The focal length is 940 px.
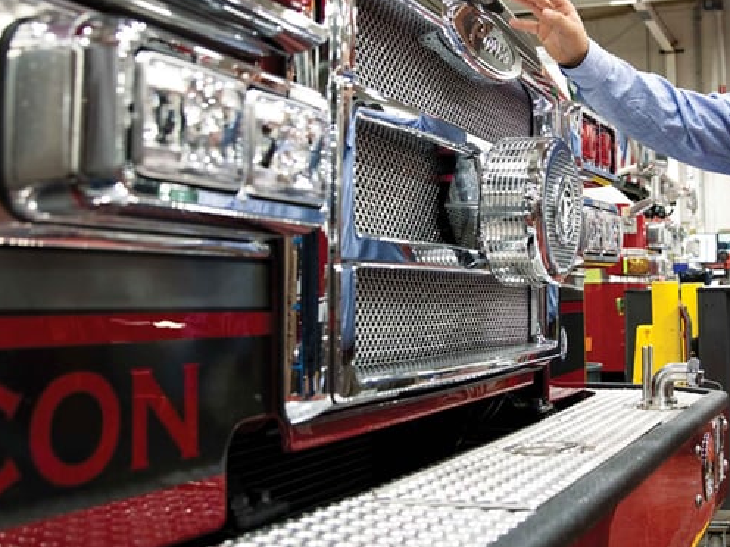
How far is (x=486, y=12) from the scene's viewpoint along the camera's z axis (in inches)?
61.5

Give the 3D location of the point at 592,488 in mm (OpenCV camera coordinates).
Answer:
(295, 282, 1203)

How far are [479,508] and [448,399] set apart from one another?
1.15ft

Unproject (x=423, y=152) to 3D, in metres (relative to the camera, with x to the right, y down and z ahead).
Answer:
(0.09, -0.19, 1.50)

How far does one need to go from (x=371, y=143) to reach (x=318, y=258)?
0.29 m

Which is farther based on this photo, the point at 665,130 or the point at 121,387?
the point at 665,130

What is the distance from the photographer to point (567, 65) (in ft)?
6.19

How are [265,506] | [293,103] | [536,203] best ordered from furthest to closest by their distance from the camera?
[536,203]
[265,506]
[293,103]

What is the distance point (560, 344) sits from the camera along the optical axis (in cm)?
202

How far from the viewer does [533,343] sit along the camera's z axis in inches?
74.7

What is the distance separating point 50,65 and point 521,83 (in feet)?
4.04

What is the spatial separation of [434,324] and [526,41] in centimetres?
68

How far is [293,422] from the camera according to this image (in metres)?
1.09

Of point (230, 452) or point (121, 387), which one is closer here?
point (121, 387)

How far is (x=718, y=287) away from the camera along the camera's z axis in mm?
4002

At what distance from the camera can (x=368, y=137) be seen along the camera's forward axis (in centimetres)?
135

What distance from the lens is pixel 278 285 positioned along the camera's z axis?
1.07 m

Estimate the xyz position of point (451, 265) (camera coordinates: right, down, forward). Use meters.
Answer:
(0.13, -0.01, 1.44)

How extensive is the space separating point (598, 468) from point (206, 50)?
82 cm

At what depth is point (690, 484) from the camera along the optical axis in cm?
179

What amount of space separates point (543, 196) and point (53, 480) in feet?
2.83

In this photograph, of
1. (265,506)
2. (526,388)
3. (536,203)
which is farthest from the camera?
(526,388)

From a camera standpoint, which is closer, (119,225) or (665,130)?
(119,225)
